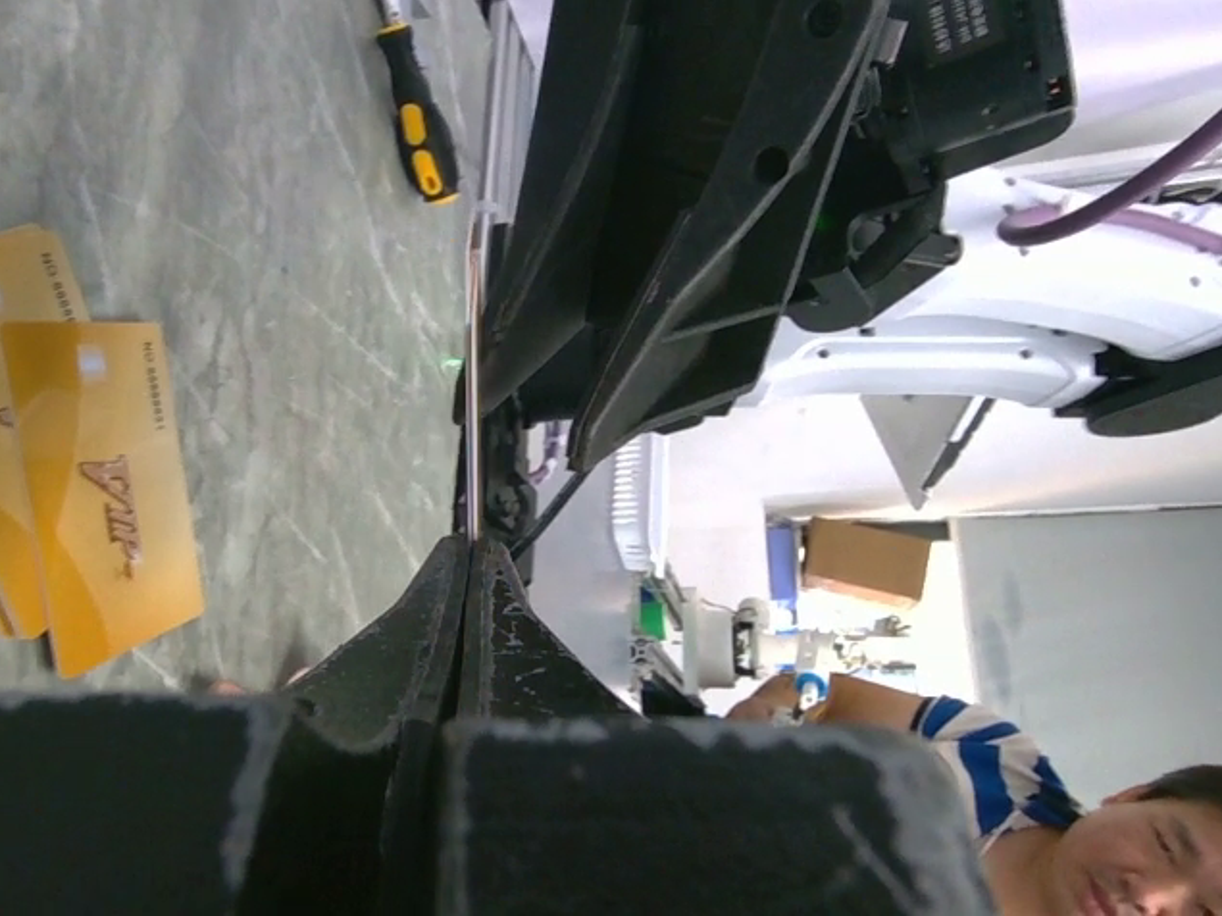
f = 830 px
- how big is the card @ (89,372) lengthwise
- 3.3 in
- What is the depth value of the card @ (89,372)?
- 8.3 in
